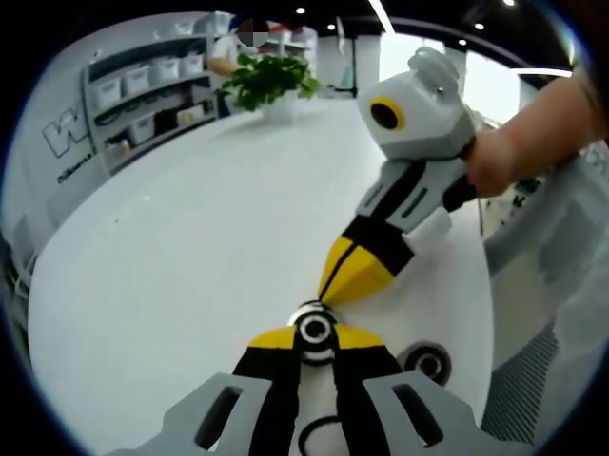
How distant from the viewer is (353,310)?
0.151m

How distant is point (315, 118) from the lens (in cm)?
70.6

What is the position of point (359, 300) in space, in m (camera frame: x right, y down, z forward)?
(0.039, 0.055, 0.157)

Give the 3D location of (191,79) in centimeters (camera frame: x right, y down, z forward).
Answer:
(-130.4, -168.2, 142.3)

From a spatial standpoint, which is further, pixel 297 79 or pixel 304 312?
pixel 297 79

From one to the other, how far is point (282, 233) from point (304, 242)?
29 millimetres

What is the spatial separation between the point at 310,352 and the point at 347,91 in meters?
2.114

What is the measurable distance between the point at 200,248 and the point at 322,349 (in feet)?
0.574

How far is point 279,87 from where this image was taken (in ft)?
1.817

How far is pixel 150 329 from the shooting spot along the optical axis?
13.1cm

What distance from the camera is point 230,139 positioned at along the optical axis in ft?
1.832

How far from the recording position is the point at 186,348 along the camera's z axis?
124mm

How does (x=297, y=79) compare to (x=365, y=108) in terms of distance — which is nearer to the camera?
(x=365, y=108)

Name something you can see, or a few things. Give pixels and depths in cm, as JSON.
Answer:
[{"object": "small metal wheel", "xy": [317, 328], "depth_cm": 12.5}]

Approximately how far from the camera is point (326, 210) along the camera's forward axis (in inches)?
9.77

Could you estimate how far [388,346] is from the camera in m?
0.125

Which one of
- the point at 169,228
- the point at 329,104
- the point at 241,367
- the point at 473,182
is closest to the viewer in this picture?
the point at 241,367

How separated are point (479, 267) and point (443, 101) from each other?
7.09 inches
